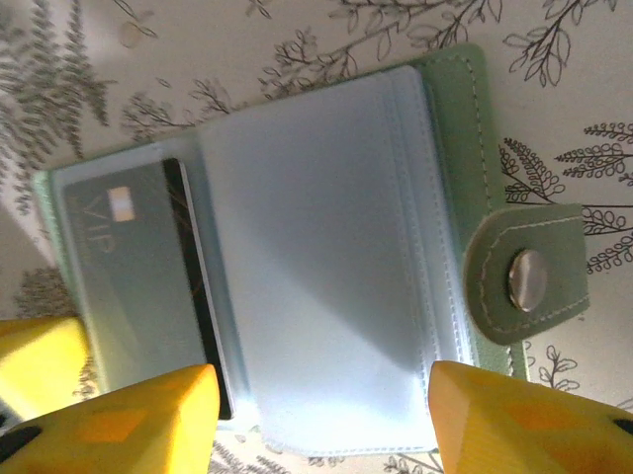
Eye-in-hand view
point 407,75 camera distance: 9.1 centimeters.
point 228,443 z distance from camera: 14.0 centimeters.
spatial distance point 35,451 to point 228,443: 9.3 centimeters.
